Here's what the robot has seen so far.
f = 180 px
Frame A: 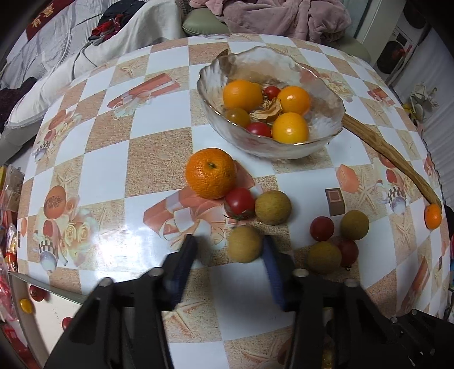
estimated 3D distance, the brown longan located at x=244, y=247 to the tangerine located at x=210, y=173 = 0.053 m
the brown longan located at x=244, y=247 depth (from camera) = 0.108 m
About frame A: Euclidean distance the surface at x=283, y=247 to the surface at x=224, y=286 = 0.053 m
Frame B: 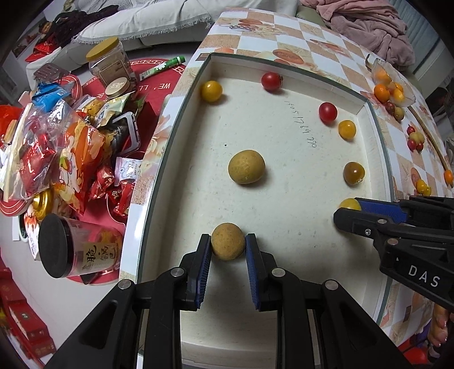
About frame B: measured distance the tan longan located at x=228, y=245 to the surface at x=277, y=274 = 0.040 m
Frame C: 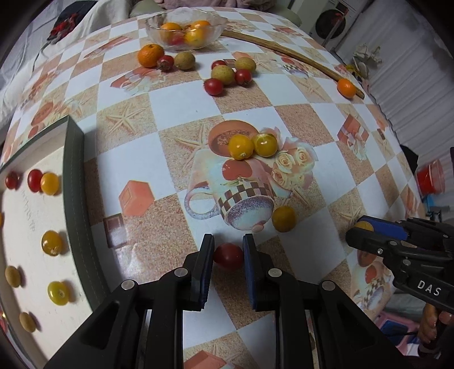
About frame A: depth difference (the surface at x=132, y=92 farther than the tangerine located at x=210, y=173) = 0.066 m
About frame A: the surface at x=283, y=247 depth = 0.126 m
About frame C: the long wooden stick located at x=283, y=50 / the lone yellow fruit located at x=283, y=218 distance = 0.303 m
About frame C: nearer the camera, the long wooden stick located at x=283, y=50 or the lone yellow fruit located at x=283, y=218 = The lone yellow fruit
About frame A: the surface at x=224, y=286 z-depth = 0.116 m
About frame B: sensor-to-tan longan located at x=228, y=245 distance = 0.108 m
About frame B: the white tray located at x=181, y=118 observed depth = 0.126 m
